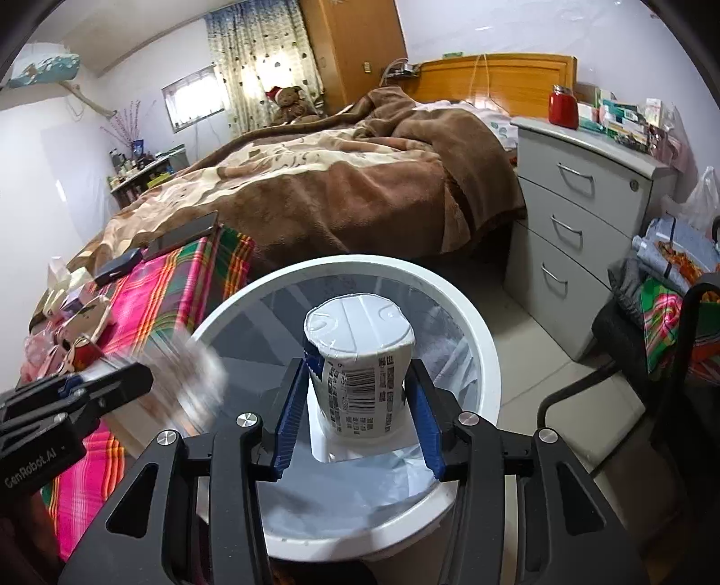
Which one is more in the foreground, the yogurt cup located at <360, 360> or the bin located at <488, 355>?
[a] the yogurt cup [b] the bin

[a] the yogurt cup

The point at <511, 177> closer than the point at <487, 417>?
[a] No [b] Yes

[a] No

how far away is the point at <120, 308> from the camera in this shot
[a] 5.9 inches [b] 23.9 inches [c] 11.9 inches

[c] 11.9 inches

What's the range from the camera to the point at <528, 327>?
[a] 28.5 inches [b] 51.6 inches [c] 93.5 inches [d] 15.7 inches

[a] 28.5 inches

Tell me how far into the scene the point at <218, 107> sits, measured from the camera.
[a] 280.4 inches [b] 75.5 inches [c] 145.5 inches

[b] 75.5 inches

Does the camera see the point at <555, 427> from a shorter distance than the point at <166, 165>?
[a] Yes [b] No

[a] Yes

Taking depth into account, what's the distance between the bin located at <488, 355> and the yogurt cup located at <360, 360>?
[a] 1.1 inches [b] 3.8 inches [c] 2.5 inches [d] 1.6 inches

[b] 3.8 inches

Quick check: how far is the point at <528, 327> from the point at <218, 107>?
[a] 36.6 inches [b] 20.8 inches [c] 64.3 inches [d] 113.0 inches

[d] 113.0 inches

